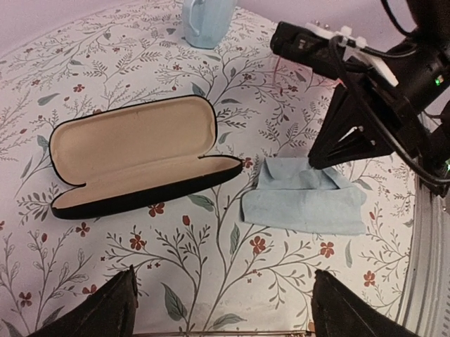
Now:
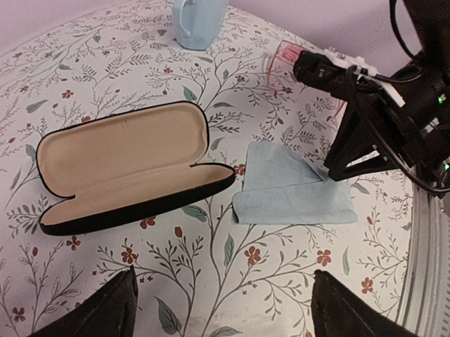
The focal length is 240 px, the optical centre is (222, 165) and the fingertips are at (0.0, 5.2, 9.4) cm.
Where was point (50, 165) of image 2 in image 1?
[63, 154]
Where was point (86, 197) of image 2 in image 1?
[96, 185]
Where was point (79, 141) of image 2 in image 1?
[91, 131]
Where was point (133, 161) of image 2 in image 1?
[143, 152]
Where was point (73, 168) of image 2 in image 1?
[85, 157]
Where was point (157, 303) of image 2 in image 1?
[163, 289]
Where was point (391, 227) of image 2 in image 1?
[394, 223]
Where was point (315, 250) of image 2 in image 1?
[318, 242]
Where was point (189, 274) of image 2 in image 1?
[196, 262]
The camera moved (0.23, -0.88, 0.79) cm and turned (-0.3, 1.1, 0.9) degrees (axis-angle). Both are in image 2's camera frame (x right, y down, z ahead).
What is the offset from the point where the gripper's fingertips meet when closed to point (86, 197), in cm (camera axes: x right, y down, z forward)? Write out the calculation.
In image 1: (96, 185)
Lens distortion: too large to triangulate
Estimated depth ≈ 18.1 cm
Right of the camera ≈ -11.7 cm
Down from the camera ≈ 2.8 cm
From the fingertips = (right, down, depth) - fingertips = (-11.7, 2.8, 18.1) - (0.0, 5.2, 9.4) = (-11.7, -2.4, 8.7) cm
Between the fingers? no
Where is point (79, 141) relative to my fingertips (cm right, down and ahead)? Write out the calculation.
In image 1: (91, 131)
Lens distortion: large, but it has little effect on this depth
Corrected for the turn = (91, 131) rotated by (0.3, -1.1, -0.9) degrees = (84, 131)
Disparity in y = 131 - 141 = -10 px
Pixels from centre = 131 - 165 = -34 px
Depth = (focal length × move down - pixels from centre × move ahead) / disparity = (240 × (-0.88) - (-34) × 0.79) / (-10) = (-211.2 - (-26.86)) / (-10) = -184.34 / (-10) = 18.4 cm
Right of the camera ≈ -12.5 cm
Down from the camera ≈ -2.1 cm
From the fingertips = (right, down, depth) - fingertips = (-12.5, -2.1, 18.4) - (0.0, 5.2, 9.4) = (-12.5, -7.3, 9.0) cm
Between the fingers? no
